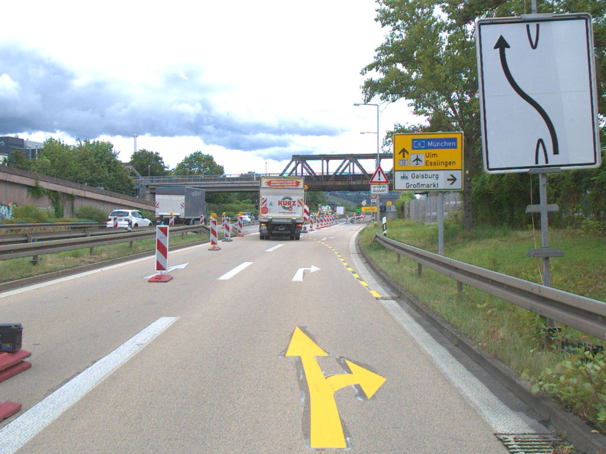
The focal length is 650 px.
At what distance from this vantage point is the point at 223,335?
8.65m

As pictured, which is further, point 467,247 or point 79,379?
point 467,247

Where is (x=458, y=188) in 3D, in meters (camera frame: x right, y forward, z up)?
(5.53, 23.16, 1.33)

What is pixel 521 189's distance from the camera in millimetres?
31362

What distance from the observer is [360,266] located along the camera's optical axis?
67.1 feet

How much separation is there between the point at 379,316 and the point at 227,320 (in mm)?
2395

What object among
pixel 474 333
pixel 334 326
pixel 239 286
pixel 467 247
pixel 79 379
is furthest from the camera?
pixel 467 247

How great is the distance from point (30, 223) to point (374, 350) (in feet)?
112

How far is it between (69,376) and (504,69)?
541cm

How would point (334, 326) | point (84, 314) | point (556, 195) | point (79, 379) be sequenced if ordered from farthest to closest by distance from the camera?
1. point (556, 195)
2. point (84, 314)
3. point (334, 326)
4. point (79, 379)

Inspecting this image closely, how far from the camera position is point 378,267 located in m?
18.4

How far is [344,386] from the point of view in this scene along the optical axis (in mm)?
6064

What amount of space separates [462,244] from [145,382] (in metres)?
18.8

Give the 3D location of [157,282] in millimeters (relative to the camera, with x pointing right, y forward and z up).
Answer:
(-3381, 15219, -1225)

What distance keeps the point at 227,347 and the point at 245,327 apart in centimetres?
142

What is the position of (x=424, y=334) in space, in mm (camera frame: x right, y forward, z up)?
(1639, 8806, -1391)

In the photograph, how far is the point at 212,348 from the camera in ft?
25.6

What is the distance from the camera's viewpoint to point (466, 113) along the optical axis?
30.2 m

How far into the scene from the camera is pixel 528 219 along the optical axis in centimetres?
3155

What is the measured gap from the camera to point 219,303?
11.7 meters

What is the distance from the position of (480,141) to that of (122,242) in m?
17.6

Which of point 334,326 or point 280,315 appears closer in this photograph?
point 334,326
